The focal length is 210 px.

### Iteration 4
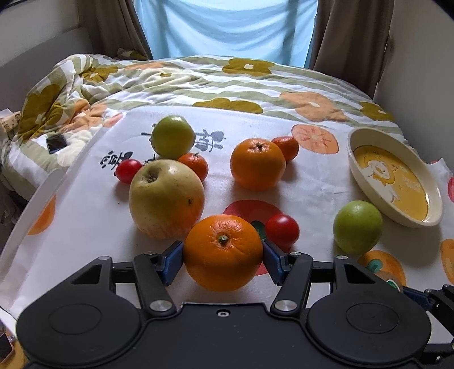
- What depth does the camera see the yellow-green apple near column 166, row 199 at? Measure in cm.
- 16.2 centimetres
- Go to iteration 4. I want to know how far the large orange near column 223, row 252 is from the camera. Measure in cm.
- 11.9 centimetres
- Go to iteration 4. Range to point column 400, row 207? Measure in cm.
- 22.0 centimetres

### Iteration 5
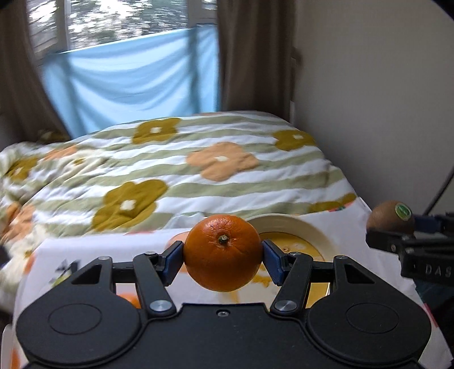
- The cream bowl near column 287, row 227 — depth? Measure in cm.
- 34.7 centimetres

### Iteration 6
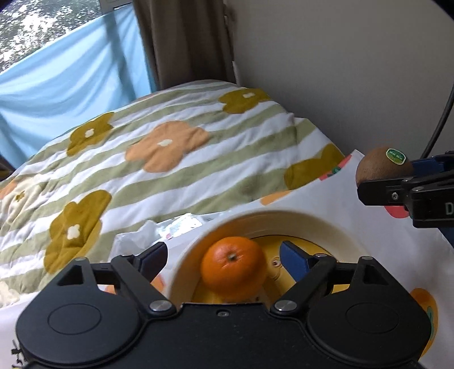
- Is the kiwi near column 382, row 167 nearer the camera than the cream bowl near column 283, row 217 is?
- yes
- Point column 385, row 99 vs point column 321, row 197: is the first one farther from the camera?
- yes
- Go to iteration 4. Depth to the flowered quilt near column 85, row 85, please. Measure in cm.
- 77.3 centimetres
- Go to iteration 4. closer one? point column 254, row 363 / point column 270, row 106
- point column 254, row 363
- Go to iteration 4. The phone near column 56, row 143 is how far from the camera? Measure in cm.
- 60.0 centimetres
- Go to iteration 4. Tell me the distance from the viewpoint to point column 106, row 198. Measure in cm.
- 22.4 centimetres
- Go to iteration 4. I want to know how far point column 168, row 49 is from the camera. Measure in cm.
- 129.9 centimetres
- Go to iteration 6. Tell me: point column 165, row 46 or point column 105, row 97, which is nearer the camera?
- point column 165, row 46
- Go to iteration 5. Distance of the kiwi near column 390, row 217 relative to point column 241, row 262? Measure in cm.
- 14.6 centimetres
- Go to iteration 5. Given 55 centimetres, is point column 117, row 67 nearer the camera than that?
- no
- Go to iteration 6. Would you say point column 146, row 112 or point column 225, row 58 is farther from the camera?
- point column 225, row 58
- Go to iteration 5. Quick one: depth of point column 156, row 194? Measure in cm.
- 70.2 centimetres
